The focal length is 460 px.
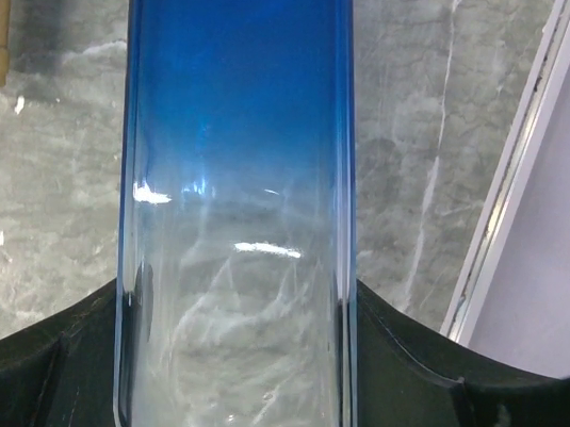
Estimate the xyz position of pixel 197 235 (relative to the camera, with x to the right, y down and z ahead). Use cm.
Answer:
(-2.2, 0.6, 11.6)

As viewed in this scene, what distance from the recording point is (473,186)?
0.28 metres

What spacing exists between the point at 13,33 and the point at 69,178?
0.07m

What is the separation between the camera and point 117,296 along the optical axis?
11.4cm

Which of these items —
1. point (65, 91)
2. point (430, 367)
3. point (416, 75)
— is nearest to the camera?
point (430, 367)

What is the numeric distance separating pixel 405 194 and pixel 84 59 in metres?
0.18

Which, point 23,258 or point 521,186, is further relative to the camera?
point 521,186

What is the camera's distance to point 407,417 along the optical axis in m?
0.08

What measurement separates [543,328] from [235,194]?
0.26 m

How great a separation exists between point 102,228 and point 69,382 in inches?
6.26

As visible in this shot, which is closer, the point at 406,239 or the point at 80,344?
the point at 80,344

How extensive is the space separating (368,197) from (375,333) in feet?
0.57

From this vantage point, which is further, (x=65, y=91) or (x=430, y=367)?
(x=65, y=91)

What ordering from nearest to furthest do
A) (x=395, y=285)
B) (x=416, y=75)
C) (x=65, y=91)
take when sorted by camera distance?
(x=65, y=91)
(x=416, y=75)
(x=395, y=285)

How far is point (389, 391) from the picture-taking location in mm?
88

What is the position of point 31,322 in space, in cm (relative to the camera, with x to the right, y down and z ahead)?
(-13.3, 5.7, 23.3)

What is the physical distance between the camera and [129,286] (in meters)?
0.11

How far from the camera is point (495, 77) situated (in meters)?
0.27

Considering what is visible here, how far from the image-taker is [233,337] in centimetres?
11.7

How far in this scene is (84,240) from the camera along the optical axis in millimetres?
232

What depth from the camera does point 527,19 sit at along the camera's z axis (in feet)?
0.88

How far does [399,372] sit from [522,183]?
252 mm

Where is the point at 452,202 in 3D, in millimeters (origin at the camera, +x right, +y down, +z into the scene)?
(98, -6, 279)
